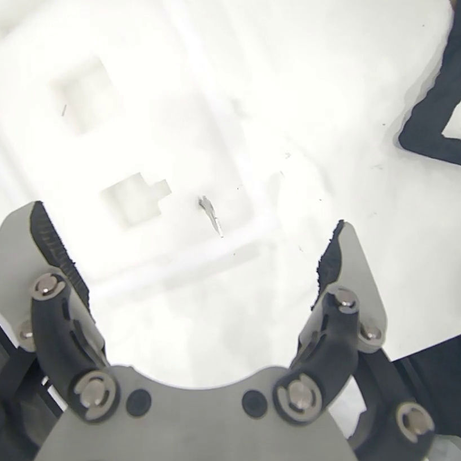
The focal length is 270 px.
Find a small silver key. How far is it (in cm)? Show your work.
Pixel: (210, 212)
Edges: (200, 196), (222, 230)
Span in the image = √((222 − 200)² + (230 − 196)²) = 40 px
Actual span ≈ 3.2 cm
Distance = focal length × actual span ÷ span in the image = 270 × 3.2 ÷ 40 = 21.6 cm
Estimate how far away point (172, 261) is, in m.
0.231
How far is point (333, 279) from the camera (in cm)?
9.8
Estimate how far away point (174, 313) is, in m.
0.285
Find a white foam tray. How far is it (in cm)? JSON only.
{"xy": [40, 23], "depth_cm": 19.8}
